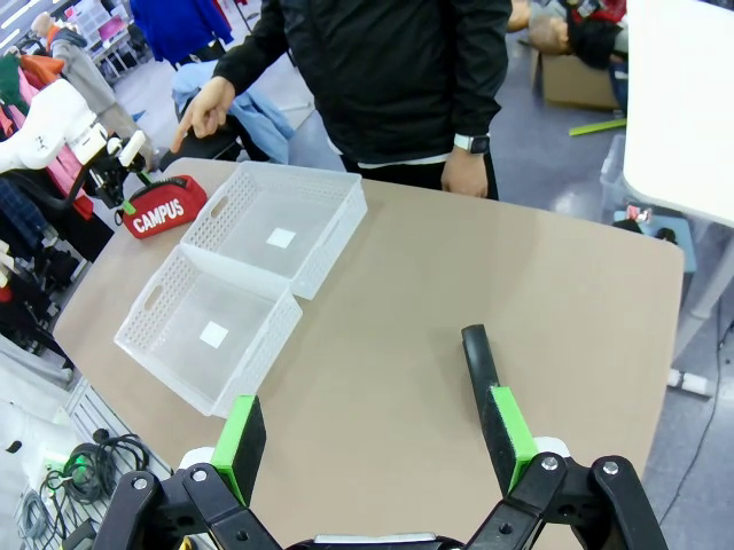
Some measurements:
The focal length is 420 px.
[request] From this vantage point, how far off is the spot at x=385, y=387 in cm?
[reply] 52.3 centimetres
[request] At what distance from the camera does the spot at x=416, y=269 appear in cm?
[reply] 60.6 centimetres
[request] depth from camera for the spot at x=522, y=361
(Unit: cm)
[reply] 48.4 centimetres
